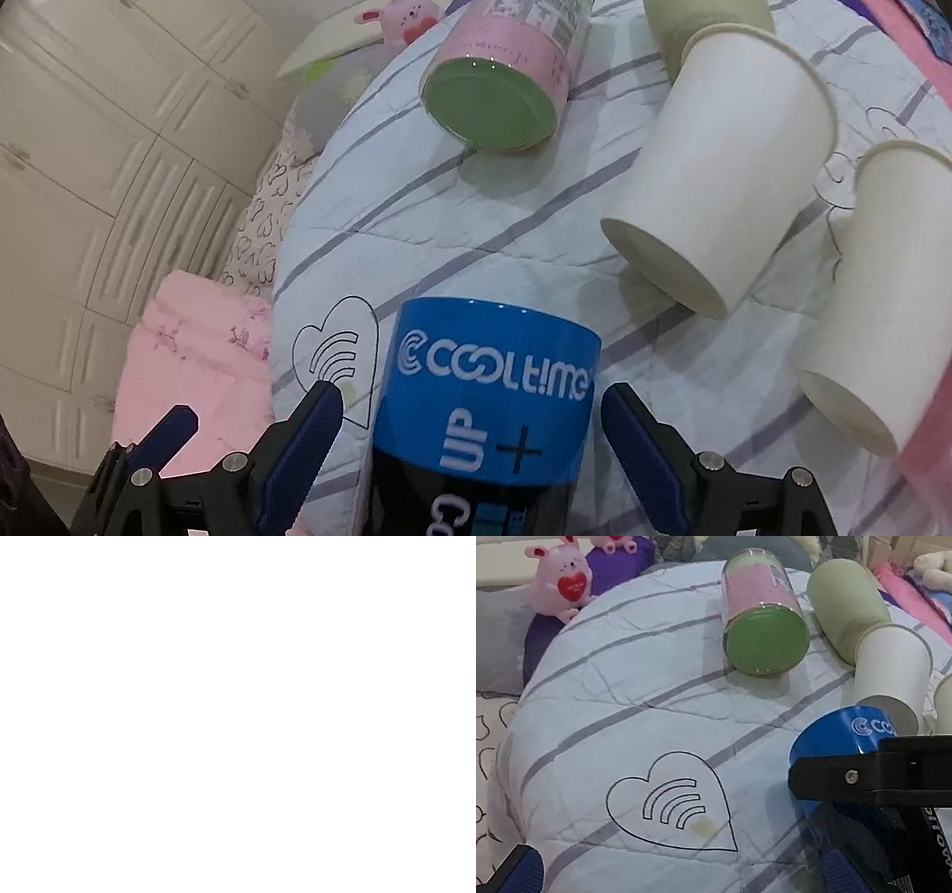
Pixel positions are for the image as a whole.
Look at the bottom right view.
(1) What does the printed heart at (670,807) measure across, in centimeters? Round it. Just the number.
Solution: 6
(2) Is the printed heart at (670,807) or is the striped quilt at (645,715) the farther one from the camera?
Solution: striped quilt
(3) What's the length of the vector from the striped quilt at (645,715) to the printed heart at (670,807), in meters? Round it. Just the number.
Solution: 0.07
